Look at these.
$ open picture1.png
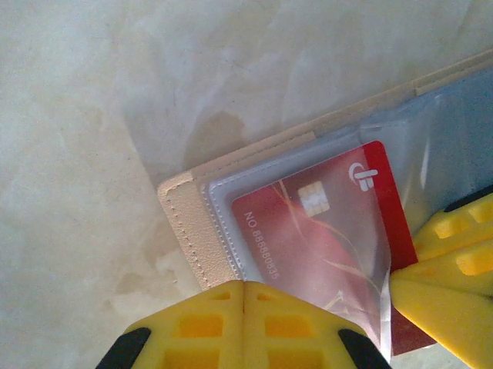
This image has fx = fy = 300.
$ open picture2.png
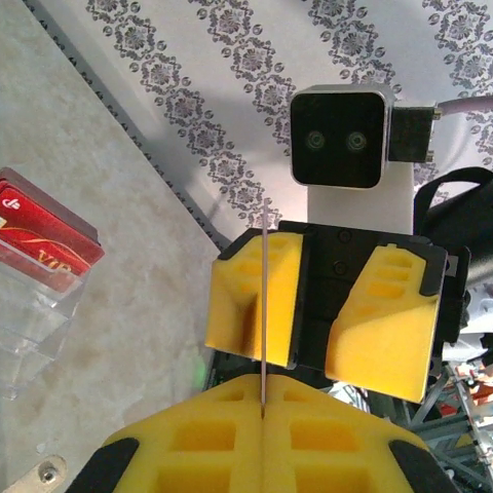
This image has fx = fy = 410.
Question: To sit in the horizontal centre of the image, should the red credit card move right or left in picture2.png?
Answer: right

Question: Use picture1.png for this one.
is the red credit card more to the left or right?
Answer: right

